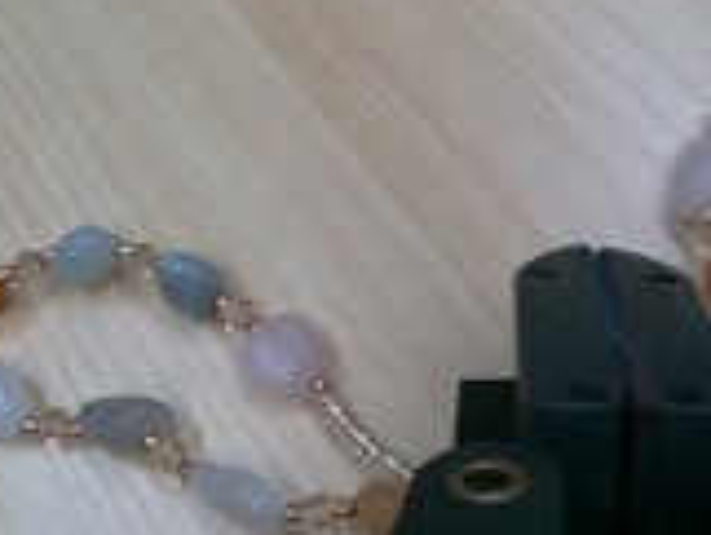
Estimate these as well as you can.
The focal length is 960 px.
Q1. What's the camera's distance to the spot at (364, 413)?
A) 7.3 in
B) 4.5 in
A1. B

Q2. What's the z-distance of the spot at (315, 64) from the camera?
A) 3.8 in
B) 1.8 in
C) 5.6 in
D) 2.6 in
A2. C

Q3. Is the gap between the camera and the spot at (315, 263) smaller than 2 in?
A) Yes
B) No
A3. B

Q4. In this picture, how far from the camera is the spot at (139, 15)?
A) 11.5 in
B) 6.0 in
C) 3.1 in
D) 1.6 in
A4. B

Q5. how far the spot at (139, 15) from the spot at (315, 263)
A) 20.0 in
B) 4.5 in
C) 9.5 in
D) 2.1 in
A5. D

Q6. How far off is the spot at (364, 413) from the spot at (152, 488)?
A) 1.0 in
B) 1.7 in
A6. A

